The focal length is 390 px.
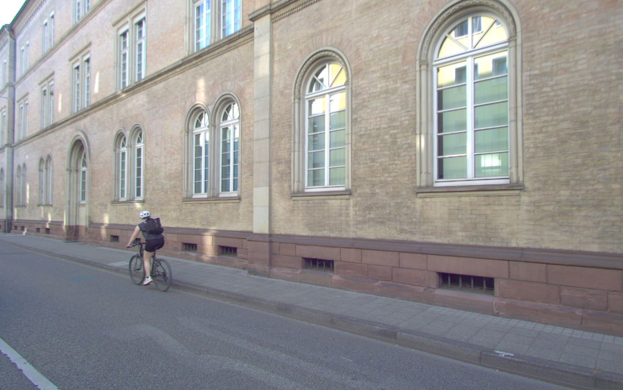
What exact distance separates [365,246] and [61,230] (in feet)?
59.5

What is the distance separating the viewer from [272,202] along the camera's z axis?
8788mm

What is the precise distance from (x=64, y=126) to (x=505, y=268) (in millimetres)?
21057

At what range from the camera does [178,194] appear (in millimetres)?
12025

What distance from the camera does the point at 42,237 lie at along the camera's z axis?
2104 cm

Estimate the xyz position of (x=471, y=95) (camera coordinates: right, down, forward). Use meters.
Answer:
(2.48, -1.50, 6.29)

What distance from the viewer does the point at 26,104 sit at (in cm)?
2514

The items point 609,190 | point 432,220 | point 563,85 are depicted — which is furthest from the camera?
point 432,220

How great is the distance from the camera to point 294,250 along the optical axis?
8.21m

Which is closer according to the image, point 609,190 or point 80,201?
point 609,190

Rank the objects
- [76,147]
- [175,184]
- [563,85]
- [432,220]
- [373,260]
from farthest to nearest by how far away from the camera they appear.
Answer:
[76,147]
[175,184]
[373,260]
[432,220]
[563,85]

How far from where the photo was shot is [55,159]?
20.3m

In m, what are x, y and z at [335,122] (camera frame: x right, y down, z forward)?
(0.52, -1.52, 8.59)

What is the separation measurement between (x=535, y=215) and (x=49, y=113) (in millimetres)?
24564

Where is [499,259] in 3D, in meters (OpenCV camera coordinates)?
(2.61, 0.88, 5.65)

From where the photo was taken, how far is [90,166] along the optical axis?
16924 mm

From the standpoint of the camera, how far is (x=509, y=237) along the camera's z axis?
5.66 m

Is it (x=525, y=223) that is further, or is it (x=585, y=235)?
(x=525, y=223)

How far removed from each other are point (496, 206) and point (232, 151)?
6950 millimetres

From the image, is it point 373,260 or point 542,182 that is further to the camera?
point 373,260

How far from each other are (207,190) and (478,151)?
7295 mm

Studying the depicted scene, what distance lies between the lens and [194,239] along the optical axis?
11.2 metres

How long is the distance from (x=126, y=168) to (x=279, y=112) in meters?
8.54
